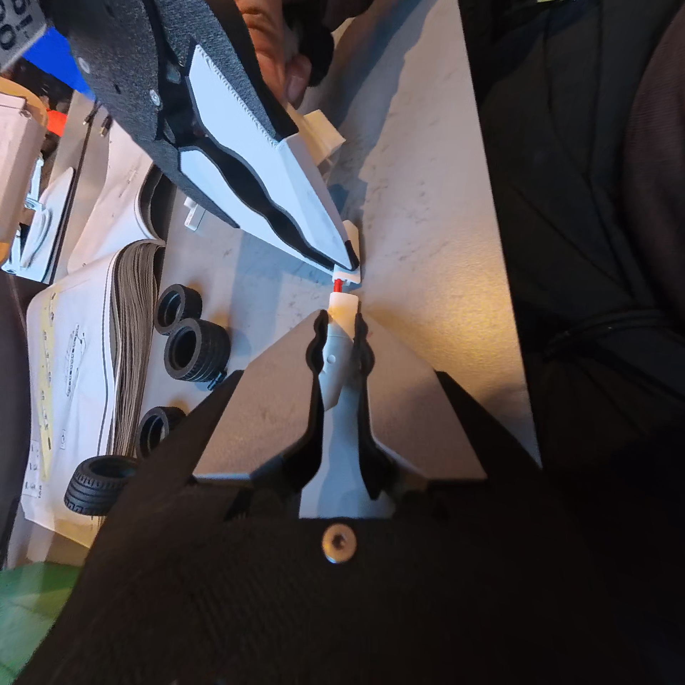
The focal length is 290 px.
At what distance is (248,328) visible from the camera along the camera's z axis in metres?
0.20

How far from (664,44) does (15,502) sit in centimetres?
65.7

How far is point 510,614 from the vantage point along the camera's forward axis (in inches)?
1.66

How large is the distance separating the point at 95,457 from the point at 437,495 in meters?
0.25

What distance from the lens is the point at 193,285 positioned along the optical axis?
0.24 m

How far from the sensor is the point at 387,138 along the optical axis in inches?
6.72

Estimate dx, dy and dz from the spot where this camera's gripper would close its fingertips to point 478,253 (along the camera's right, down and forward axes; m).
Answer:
(0.062, -0.026, -0.021)

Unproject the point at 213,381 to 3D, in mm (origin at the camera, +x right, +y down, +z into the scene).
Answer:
(-89, 27, 198)

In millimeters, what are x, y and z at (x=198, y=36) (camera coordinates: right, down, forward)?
(-50, -107, 100)

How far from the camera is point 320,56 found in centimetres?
17.2

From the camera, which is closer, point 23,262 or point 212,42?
point 212,42

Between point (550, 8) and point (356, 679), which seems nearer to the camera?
point (356, 679)

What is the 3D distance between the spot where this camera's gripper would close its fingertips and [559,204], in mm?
183

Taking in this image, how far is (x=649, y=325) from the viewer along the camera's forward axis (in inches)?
6.96

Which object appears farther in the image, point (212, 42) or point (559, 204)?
point (559, 204)

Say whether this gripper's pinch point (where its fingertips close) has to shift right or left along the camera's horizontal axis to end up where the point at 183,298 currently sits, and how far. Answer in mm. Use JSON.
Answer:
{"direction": "left", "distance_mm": 122}

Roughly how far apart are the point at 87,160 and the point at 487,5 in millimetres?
800

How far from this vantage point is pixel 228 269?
22.2 cm

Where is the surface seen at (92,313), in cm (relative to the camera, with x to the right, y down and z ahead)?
(-21.3, -2.5, 24.4)

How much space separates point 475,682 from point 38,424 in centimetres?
42.3

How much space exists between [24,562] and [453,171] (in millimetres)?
502

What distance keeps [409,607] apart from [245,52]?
6.26 inches

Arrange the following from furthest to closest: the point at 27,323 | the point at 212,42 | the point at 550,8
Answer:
the point at 27,323
the point at 550,8
the point at 212,42

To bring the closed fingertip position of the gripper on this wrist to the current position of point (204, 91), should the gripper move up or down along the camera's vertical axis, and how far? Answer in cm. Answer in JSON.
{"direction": "up", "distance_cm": 8.4}

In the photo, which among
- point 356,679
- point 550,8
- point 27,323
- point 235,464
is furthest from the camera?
point 27,323

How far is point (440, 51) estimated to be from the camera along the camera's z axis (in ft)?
0.54

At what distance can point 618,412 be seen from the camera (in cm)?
17.9
